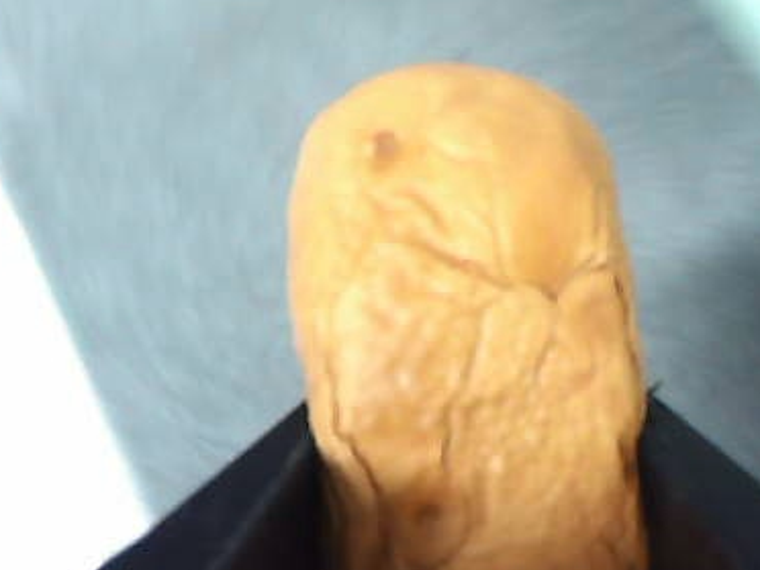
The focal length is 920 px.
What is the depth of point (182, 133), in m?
0.29
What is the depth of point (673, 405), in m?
0.25
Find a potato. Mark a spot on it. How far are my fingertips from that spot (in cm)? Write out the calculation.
Where the fingertips would meet: at (483, 428), depth ≈ 12.3 cm
Potato: at (462, 276), depth ≈ 10.5 cm
Ahead = object depth − fingertip depth = 10.5 − 12.3 = -1.8 cm
Right of the fingertips ≈ -0.2 cm
Down from the fingertips ≈ -2.2 cm
Distance = √(ahead² + right² + down²) = √((-1.8)² + (-0.2)² + (-2.2)²) = 2.8 cm
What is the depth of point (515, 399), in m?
0.10
